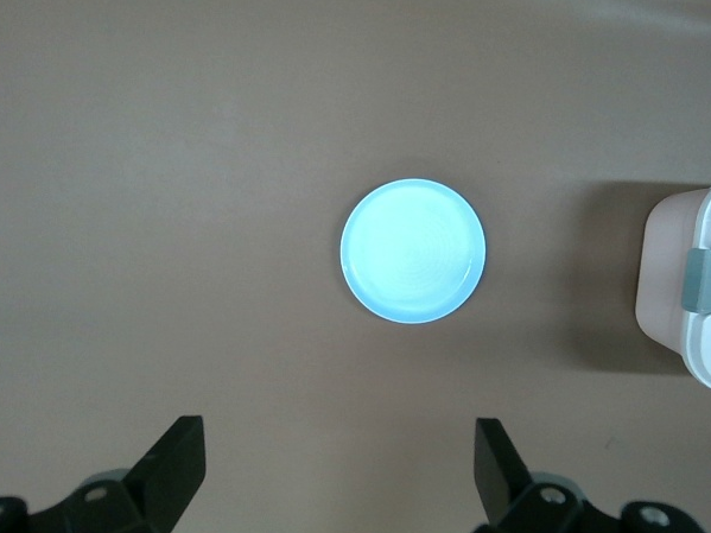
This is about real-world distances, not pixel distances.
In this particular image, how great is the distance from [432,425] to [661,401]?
0.321 meters

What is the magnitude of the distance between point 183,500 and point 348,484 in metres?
0.564

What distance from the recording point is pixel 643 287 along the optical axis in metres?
0.577

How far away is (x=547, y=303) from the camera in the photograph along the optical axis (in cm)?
60.9

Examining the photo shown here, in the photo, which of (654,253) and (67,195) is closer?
(654,253)

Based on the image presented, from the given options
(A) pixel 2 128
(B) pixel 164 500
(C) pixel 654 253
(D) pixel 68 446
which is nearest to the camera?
(B) pixel 164 500

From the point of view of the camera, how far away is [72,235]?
0.612 metres

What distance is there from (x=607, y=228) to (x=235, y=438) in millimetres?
578

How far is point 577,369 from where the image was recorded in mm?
618

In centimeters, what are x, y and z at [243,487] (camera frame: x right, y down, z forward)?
(-15.7, 31.1, 64.7)

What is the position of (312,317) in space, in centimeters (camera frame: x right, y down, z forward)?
(-5.7, 6.8, 61.8)

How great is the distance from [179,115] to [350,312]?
33.6cm

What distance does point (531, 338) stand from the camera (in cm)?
61.5

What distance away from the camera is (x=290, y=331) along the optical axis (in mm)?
621

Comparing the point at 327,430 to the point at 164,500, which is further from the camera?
the point at 327,430

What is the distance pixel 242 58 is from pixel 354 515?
0.636m

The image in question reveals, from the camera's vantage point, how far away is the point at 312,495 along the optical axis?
646 millimetres

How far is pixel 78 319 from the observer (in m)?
0.624

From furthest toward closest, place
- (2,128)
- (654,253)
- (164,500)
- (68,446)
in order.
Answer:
(68,446), (2,128), (654,253), (164,500)

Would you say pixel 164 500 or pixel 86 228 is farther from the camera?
pixel 86 228

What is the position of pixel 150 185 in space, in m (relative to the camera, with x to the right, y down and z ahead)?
(-0.266, -0.105, 0.603)

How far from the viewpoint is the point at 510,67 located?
57.6 centimetres

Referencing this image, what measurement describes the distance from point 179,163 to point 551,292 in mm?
517
